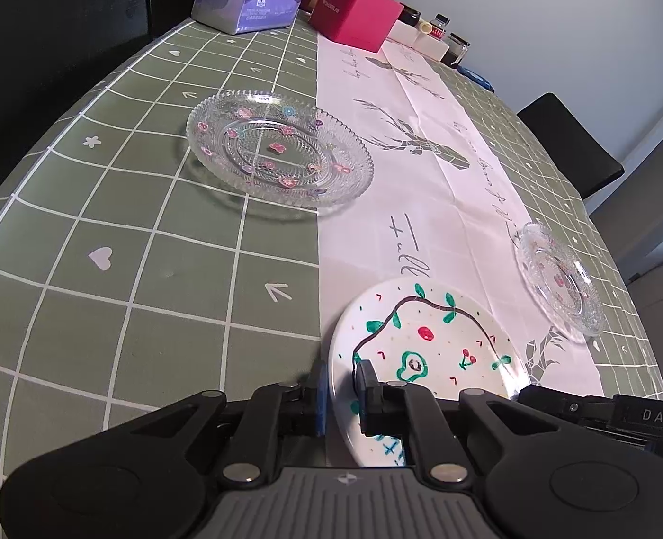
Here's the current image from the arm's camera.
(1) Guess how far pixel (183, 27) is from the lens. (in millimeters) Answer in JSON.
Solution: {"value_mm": 375}
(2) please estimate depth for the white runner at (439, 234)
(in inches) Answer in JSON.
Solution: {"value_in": 11.5}
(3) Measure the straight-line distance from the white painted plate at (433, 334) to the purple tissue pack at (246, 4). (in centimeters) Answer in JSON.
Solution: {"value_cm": 48.2}
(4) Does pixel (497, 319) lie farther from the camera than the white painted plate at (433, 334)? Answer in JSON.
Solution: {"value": true}
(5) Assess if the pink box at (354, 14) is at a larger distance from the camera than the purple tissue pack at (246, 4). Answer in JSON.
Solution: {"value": true}
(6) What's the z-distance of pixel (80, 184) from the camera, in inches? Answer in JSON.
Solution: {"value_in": 7.0}
